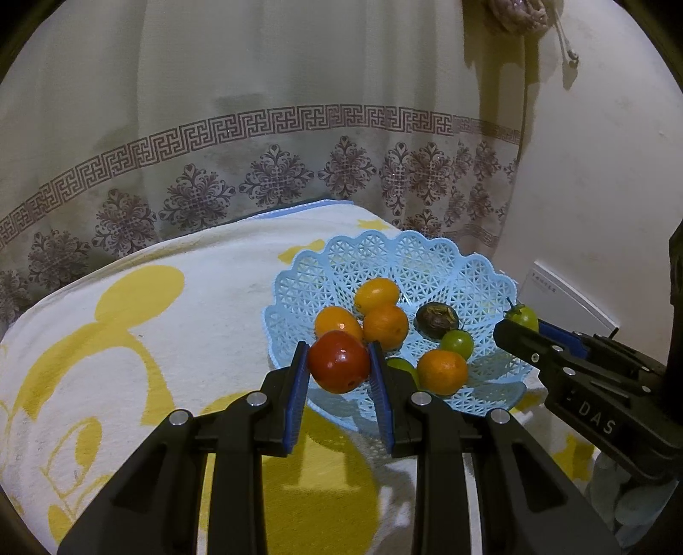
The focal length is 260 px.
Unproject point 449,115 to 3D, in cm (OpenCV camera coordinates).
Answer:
(23.4, -34.9, 43.8)

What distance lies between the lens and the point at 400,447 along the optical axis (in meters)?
0.06

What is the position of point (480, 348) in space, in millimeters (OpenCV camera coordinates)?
(125, 59, 202)

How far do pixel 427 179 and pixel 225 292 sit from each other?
1.586 ft

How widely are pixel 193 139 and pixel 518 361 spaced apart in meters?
0.51

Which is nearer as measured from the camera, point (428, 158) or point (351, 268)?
point (351, 268)

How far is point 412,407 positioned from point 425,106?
56.4 cm

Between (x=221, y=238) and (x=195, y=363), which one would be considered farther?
(x=221, y=238)

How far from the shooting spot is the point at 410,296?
26.9cm

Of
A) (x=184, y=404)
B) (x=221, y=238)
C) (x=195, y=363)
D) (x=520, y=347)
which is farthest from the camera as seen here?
(x=221, y=238)

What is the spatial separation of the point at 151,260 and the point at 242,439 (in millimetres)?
391

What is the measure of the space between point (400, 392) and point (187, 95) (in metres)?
0.47

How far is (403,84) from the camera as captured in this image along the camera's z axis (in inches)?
14.59

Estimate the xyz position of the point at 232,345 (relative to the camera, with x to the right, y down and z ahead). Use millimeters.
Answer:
(-99, 60, 225)

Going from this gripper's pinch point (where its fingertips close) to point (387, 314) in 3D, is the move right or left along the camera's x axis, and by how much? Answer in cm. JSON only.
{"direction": "right", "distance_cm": 3.9}

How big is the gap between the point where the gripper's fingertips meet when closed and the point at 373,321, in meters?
0.08

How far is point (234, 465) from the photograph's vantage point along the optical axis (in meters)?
0.05

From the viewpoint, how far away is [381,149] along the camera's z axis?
479 millimetres

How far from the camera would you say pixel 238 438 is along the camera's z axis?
0.196ft

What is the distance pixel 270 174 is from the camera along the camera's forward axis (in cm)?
45.8

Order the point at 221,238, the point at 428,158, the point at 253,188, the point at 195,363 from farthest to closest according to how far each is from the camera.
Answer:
the point at 428,158 > the point at 253,188 > the point at 221,238 > the point at 195,363

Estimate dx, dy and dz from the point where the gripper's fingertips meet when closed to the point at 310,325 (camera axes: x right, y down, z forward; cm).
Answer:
(-2.4, 0.2, 9.0)

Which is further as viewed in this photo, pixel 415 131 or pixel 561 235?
pixel 561 235

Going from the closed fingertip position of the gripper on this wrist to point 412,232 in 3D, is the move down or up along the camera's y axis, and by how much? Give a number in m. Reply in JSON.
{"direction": "up", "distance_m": 0.087}

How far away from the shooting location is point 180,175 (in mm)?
359

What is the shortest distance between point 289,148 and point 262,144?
5.1cm

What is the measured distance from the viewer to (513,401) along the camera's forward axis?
4.67 inches
